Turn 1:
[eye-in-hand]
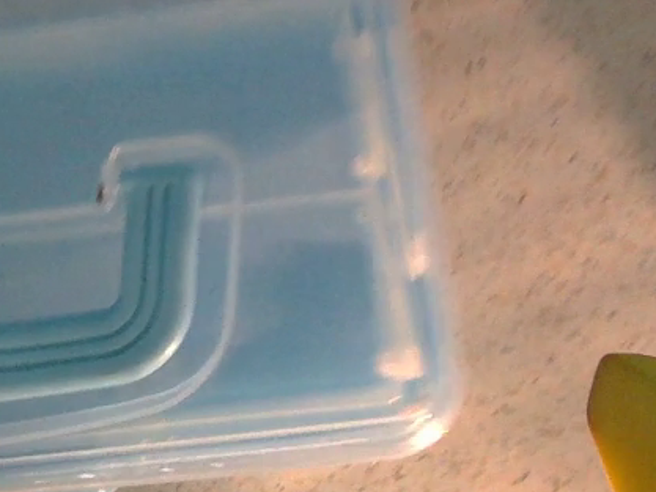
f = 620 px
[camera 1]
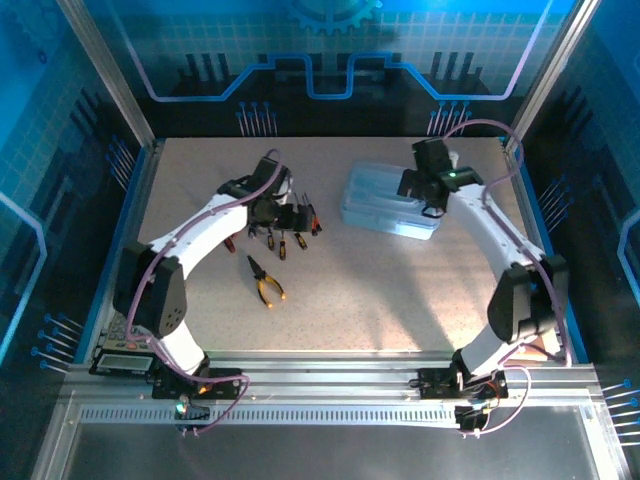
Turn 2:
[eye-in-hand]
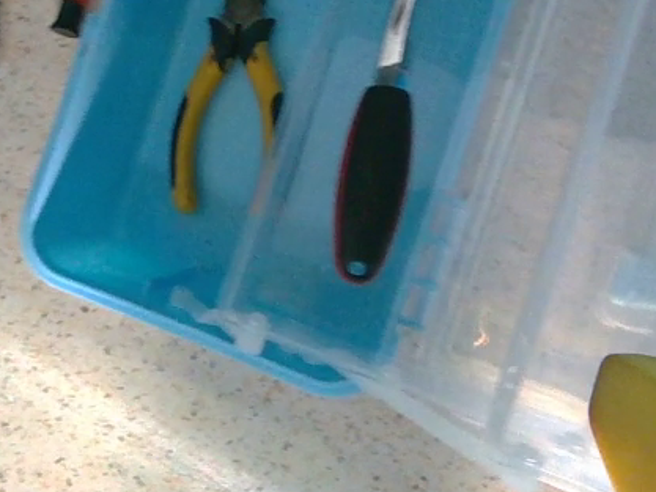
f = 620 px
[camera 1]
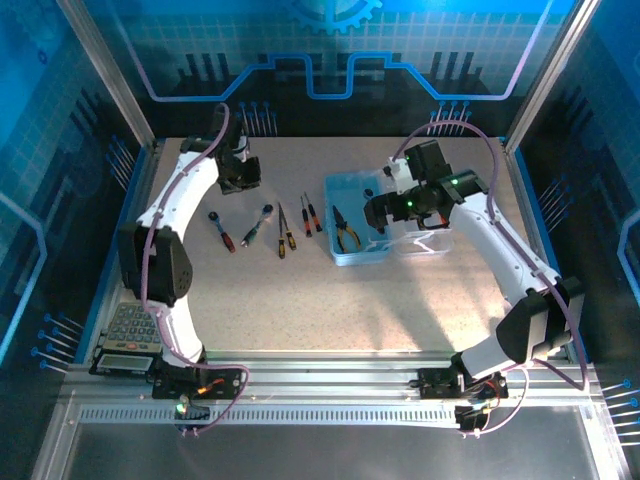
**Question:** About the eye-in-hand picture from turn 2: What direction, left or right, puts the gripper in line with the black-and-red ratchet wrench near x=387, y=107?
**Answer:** right

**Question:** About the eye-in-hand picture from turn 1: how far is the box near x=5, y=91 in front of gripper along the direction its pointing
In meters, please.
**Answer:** ~0.209 meters

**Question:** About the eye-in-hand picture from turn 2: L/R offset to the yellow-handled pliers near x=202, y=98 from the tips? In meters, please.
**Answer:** left: 0.038 meters

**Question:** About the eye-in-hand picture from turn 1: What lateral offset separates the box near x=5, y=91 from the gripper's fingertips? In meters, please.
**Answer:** left: 0.131 meters

